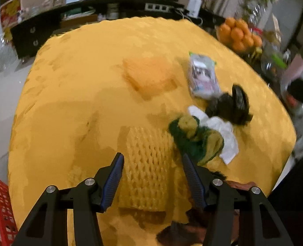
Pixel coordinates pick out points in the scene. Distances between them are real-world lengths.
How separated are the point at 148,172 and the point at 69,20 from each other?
1374 millimetres

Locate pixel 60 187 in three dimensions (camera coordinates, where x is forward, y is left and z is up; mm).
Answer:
(105, 91, -65)

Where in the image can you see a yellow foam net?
(148, 163)

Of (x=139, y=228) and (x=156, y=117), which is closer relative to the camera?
(x=139, y=228)

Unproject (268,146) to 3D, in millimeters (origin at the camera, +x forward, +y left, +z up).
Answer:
(175, -207, -42)

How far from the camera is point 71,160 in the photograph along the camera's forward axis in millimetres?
124

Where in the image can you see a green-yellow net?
(194,134)

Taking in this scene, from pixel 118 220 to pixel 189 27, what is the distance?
0.677 meters

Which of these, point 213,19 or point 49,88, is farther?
point 213,19

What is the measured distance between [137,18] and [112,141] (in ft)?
1.850

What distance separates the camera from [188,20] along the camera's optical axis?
1.106m

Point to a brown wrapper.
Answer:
(185, 236)

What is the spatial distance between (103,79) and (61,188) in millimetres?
164

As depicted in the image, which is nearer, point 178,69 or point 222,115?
point 222,115

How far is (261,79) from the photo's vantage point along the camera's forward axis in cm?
30.8

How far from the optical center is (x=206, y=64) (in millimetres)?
209

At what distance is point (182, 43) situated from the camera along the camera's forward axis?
339 millimetres

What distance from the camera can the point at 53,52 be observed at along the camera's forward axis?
23.9 cm

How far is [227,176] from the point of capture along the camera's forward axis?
139mm

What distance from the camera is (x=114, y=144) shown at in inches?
5.66
